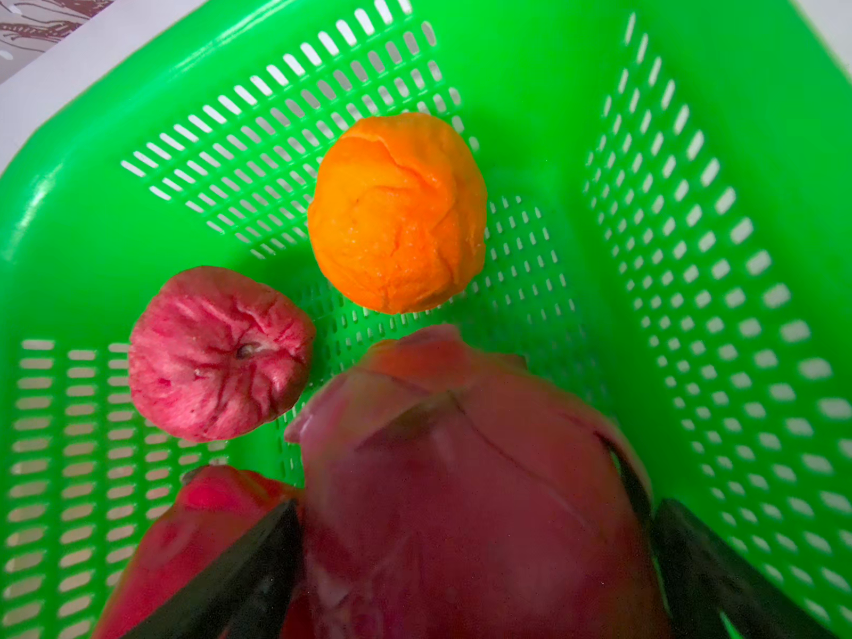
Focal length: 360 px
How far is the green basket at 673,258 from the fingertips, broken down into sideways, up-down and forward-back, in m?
right 0.063 m; up 0.051 m; forward 0.051 m
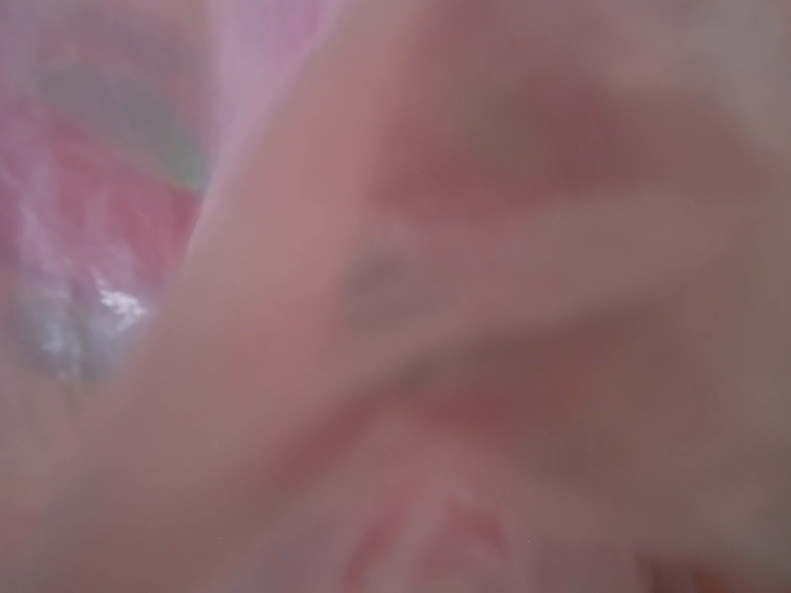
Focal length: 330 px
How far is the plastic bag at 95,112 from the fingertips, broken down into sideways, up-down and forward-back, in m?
left 0.086 m; up 0.089 m; forward 0.037 m
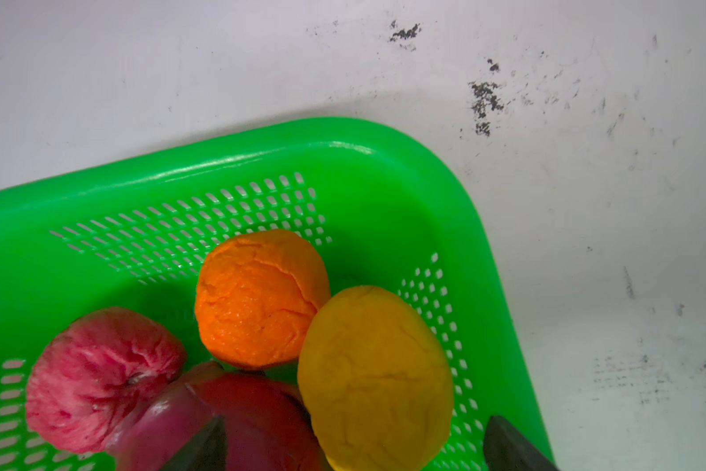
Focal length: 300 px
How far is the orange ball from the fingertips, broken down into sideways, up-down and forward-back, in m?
left 0.045 m; up 0.016 m; forward 0.059 m
